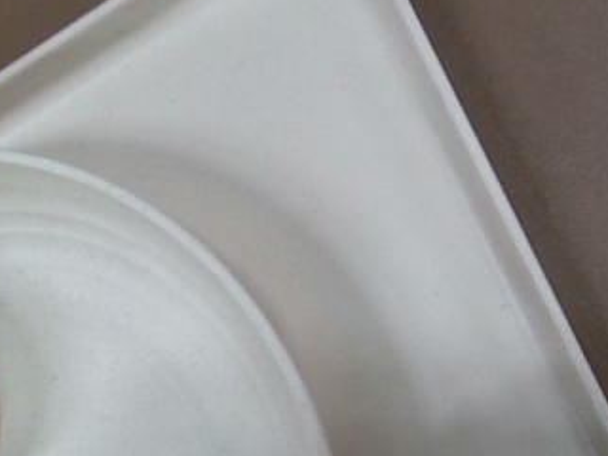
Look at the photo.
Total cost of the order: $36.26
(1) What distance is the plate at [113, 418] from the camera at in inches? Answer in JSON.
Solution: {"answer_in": 7.7}
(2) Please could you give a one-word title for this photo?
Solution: Tableware
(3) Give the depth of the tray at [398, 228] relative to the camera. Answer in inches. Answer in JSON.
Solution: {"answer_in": 6.9}
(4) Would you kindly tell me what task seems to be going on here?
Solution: It isn't clear, but it may involve placing or picking up the round dish on the tray.
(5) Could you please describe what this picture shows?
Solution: A round white dish, partly cut off at the left, sits on a white, straight-edged tray with a raised rim, on a brown surface.
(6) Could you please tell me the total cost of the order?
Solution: It is $36.26.
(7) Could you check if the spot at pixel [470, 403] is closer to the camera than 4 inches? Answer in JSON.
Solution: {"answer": false}
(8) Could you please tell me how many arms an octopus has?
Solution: An octopus has eight arms.
